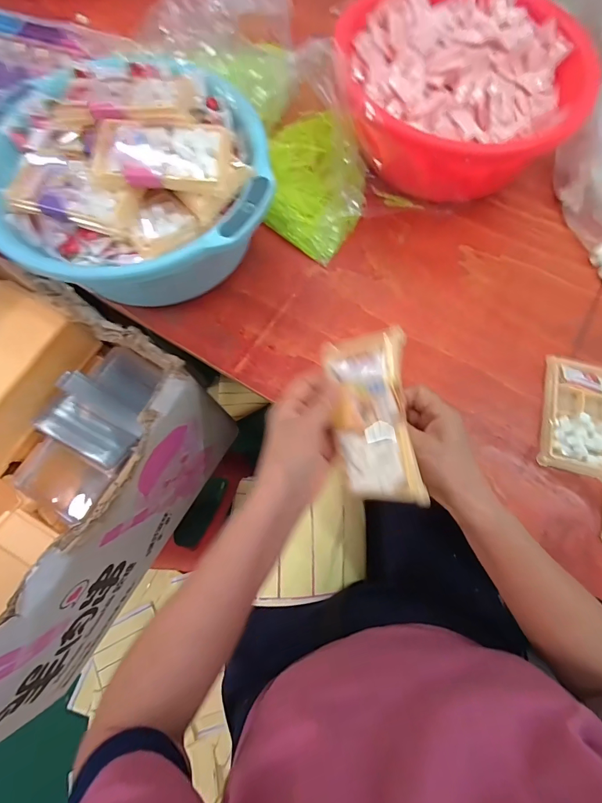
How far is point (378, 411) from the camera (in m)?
0.300
